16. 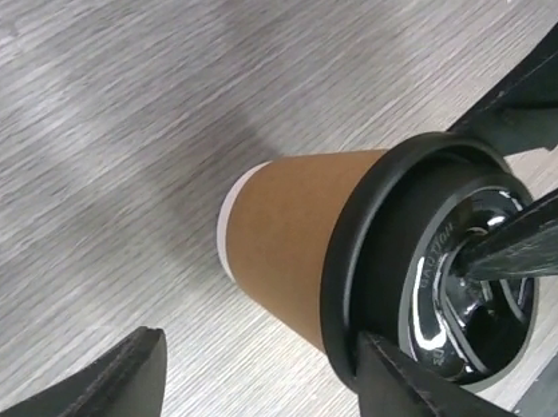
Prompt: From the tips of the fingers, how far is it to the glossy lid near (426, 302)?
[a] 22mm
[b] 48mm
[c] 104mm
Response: b

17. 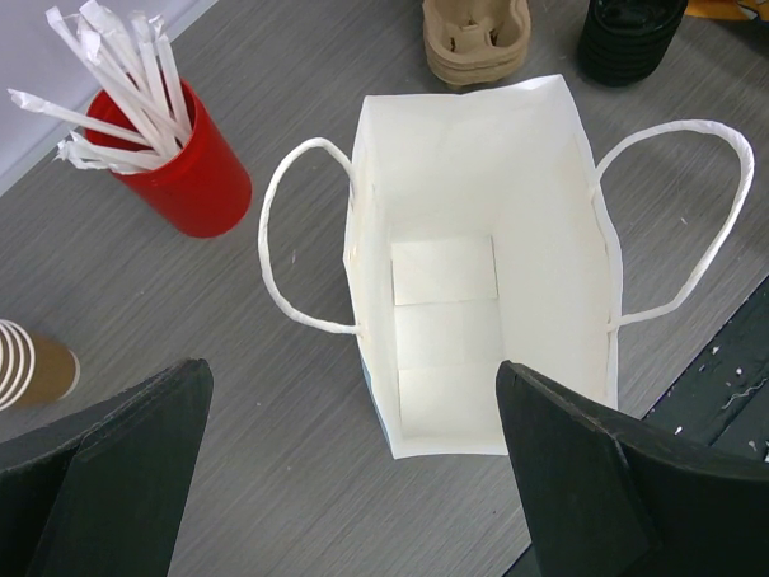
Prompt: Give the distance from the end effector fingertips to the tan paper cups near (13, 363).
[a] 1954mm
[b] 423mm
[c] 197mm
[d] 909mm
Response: b

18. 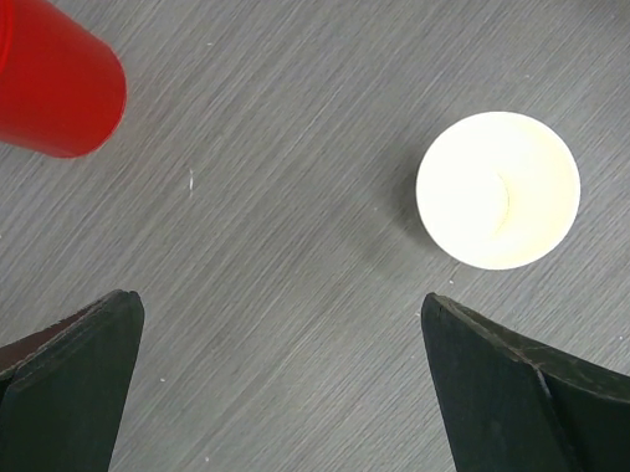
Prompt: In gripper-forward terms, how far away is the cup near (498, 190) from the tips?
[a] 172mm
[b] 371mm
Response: a

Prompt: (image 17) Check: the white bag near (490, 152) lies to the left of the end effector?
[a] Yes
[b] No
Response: b

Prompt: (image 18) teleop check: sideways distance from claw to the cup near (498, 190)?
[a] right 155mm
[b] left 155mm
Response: a

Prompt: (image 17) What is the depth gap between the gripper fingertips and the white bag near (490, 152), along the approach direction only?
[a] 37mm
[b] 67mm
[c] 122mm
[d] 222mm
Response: d

